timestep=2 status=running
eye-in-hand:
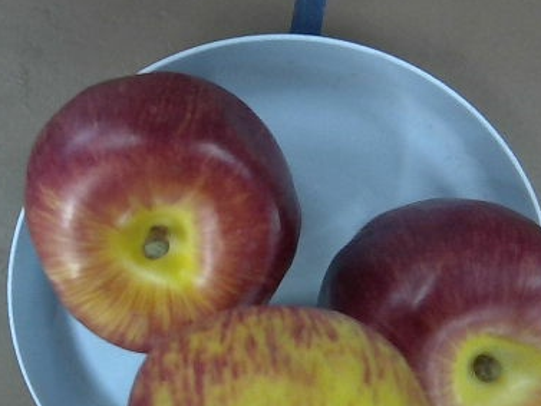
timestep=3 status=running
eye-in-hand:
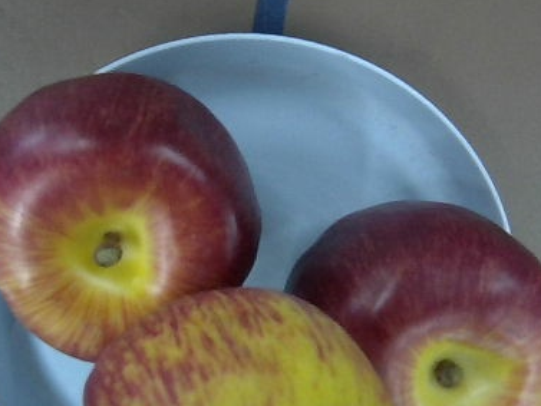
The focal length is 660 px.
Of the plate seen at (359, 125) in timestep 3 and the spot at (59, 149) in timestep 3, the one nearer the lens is the spot at (59, 149) in timestep 3.
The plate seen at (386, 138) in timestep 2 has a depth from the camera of 22.5 centimeters.
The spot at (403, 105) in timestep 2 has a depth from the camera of 21.7 centimeters.
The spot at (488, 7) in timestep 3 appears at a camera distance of 21.7 centimeters.
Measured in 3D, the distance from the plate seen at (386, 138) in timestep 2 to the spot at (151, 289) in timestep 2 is 9.9 centimeters.
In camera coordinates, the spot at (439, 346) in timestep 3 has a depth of 16.9 centimeters.
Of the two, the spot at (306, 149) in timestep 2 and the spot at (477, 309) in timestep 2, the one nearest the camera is the spot at (477, 309) in timestep 2.
